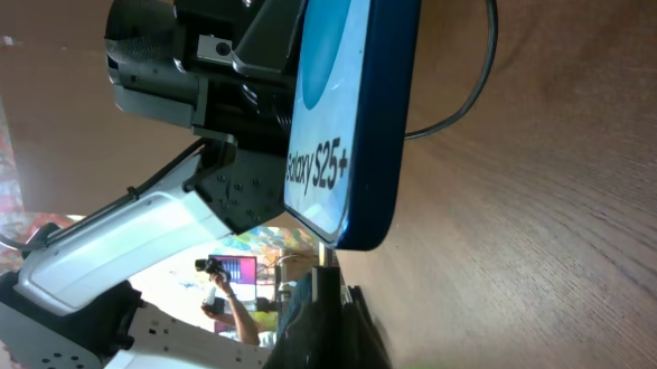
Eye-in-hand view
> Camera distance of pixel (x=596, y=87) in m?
0.206
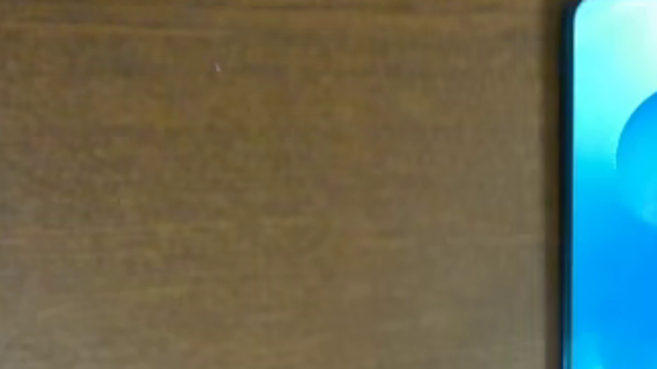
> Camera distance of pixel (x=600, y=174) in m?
0.189
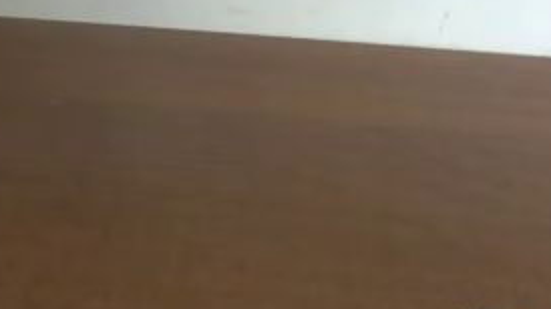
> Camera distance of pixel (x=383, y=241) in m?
0.387
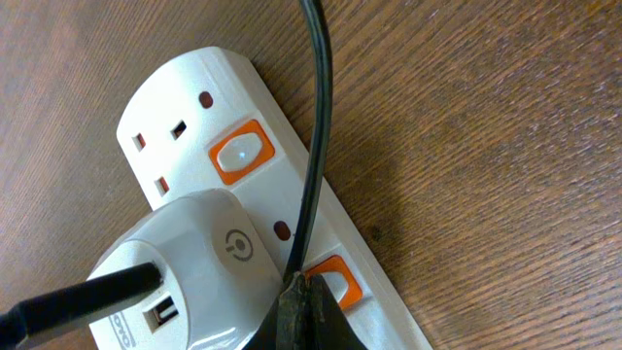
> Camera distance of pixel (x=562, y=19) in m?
0.088
